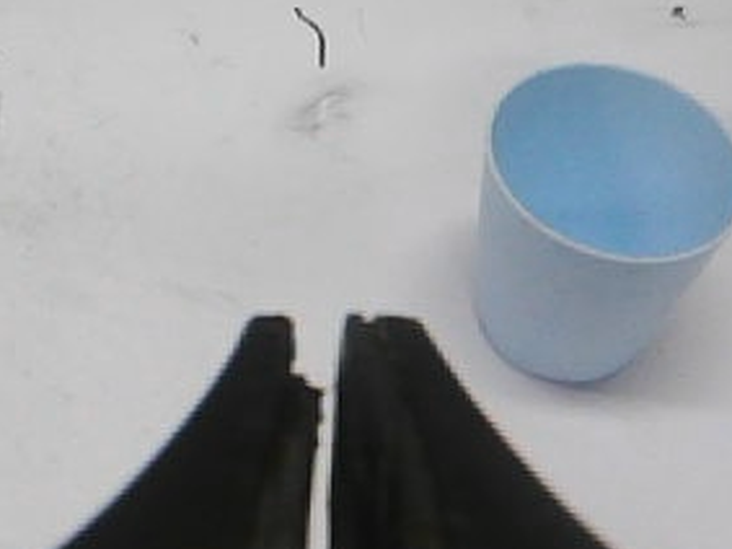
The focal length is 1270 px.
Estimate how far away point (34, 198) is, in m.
0.440
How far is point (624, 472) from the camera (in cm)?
39.2
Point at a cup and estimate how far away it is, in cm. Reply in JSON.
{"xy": [614, 179], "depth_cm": 42.1}
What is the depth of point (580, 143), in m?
0.415
